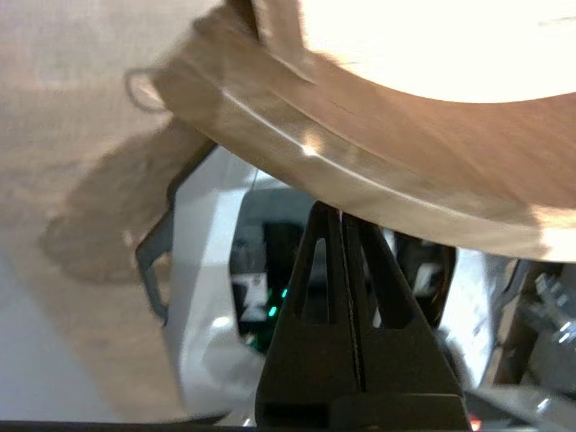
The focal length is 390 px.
Question: Identify whichever of the point at [246, 324] and the point at [39, 355] lies farther from the camera. Tell me briefly.
Answer: I think the point at [39, 355].

Question: Determine whether the point at [41, 189] is positioned farther from the camera than the point at [242, 339].
Answer: Yes.

Question: Tell me the distance from the camera to the point at [23, 185]. (Unit: cm) Tell me briefly.
Answer: 78 centimeters.

Question: what depth is the point at [103, 110] at
(Unit: cm) Tell me briefly.
Answer: Estimated at 70 centimeters.

